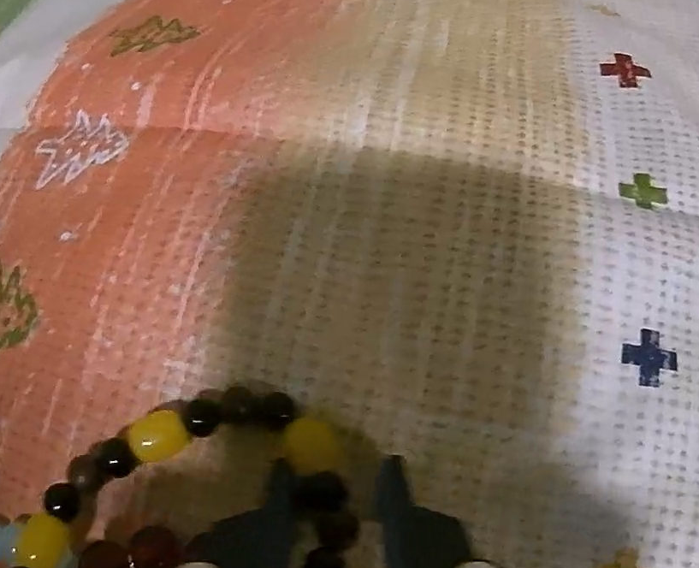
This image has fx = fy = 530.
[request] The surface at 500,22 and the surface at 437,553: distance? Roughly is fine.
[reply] 20 cm
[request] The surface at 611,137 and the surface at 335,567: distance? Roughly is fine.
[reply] 16 cm
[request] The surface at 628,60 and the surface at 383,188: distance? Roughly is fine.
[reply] 12 cm
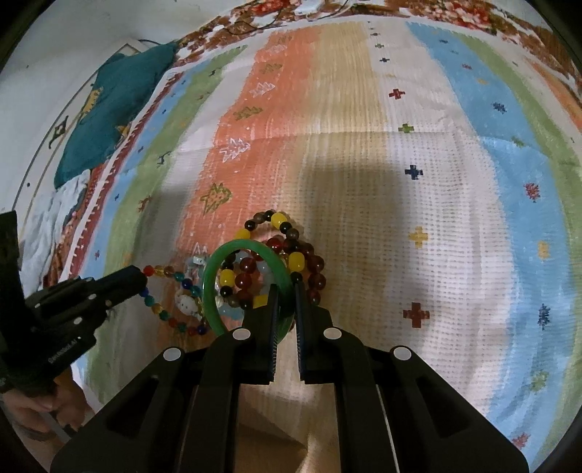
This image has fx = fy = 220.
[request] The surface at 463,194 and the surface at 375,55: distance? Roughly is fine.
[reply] 27 cm
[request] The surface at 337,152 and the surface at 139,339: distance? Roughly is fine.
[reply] 29 cm
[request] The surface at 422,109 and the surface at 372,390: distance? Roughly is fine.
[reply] 26 cm
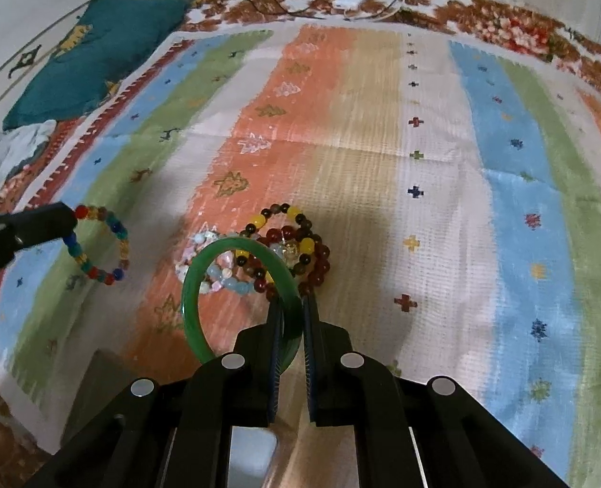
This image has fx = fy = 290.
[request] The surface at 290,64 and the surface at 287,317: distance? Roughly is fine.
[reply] 47 cm
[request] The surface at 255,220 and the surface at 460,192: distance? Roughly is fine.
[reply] 21 cm
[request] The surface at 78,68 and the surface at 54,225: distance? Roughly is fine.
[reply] 69 cm
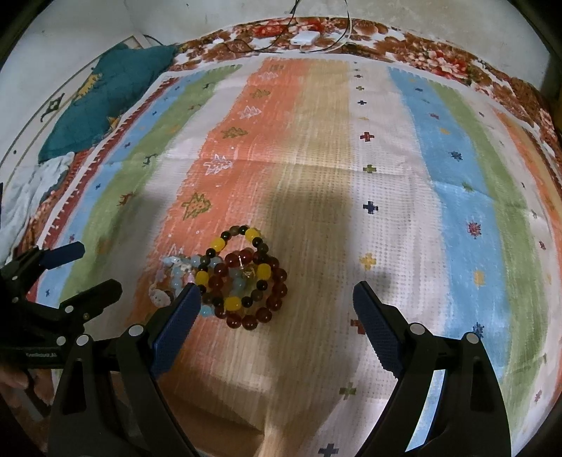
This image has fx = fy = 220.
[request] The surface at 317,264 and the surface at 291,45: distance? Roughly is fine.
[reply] 69 cm
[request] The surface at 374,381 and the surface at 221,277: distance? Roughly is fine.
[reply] 16 cm
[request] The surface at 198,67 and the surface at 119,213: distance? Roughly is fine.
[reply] 58 cm
